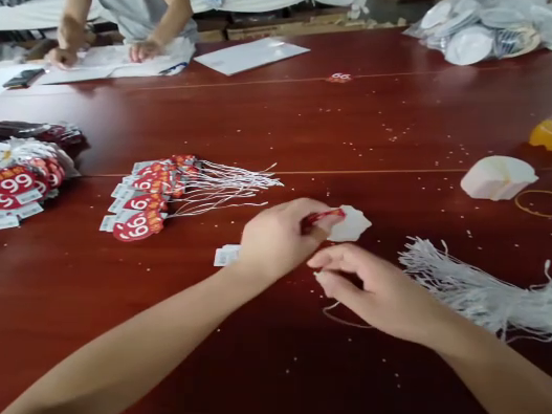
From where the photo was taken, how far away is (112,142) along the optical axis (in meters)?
0.735

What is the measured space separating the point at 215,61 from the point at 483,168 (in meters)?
0.899

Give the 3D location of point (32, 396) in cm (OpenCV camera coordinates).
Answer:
(-19.0, 19.4, 25.1)

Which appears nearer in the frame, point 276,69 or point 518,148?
point 518,148

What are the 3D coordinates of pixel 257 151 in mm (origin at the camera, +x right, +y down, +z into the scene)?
(-42, -148, 639)

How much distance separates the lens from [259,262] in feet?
1.152

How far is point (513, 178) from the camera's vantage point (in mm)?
476

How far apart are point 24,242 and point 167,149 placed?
1.138ft

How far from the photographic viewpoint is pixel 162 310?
312mm

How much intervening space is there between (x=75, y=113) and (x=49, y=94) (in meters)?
0.255

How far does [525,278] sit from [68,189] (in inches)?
29.68

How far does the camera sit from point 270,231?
14.11 inches

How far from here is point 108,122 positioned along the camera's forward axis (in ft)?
2.687

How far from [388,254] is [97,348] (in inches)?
14.21

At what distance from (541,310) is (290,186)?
0.367 meters

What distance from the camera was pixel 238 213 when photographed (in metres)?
0.527

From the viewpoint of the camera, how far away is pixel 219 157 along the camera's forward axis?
2.086ft

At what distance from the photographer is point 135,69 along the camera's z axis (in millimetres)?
986

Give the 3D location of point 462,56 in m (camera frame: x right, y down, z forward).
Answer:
(0.463, -0.503, 0.837)
